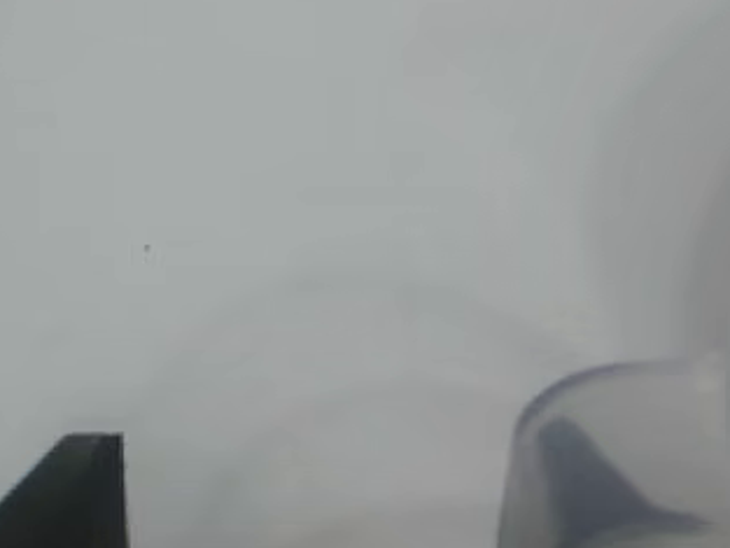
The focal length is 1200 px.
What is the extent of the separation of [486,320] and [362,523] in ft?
0.147

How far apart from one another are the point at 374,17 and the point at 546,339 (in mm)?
97

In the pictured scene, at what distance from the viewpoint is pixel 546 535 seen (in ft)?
0.351

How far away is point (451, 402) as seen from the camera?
7.79 inches

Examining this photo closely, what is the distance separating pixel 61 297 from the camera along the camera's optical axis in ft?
0.704

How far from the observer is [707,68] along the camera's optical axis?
25.3 centimetres

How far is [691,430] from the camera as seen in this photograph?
0.194 meters

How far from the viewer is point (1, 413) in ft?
0.649

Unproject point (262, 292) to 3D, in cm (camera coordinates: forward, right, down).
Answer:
(21.4, -1.8, 0.3)

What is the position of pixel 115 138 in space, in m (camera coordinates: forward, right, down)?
(0.243, -0.051, -0.028)

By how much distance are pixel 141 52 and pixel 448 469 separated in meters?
0.124

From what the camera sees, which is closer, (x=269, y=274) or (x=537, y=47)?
(x=269, y=274)

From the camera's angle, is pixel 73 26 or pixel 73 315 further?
pixel 73 26

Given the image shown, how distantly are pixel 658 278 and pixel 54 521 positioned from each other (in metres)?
0.141

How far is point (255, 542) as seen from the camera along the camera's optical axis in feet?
0.598

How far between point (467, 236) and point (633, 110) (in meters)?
0.049

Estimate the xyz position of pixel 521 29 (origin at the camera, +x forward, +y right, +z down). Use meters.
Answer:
(0.264, 0.034, -0.054)

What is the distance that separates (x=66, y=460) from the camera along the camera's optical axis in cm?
11.1

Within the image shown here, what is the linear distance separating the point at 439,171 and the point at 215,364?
61 mm

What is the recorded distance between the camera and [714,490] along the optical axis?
0.187m

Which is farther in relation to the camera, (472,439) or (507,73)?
(507,73)
